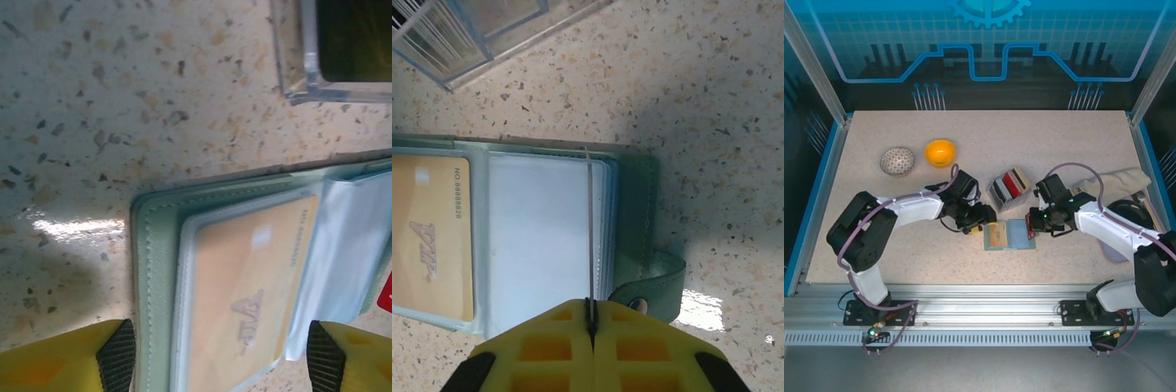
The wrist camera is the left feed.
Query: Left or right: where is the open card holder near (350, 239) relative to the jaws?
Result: right
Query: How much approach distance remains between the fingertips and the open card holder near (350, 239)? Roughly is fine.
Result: about 7 centimetres
